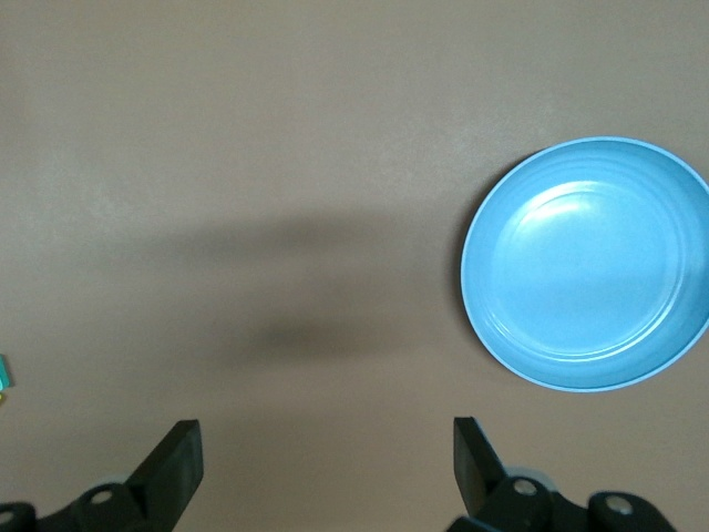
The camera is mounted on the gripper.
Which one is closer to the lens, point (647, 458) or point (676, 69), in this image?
Point (676, 69).

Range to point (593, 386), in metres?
0.339 m.

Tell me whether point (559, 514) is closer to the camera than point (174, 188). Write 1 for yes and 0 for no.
1

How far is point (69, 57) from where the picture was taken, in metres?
0.348 m.

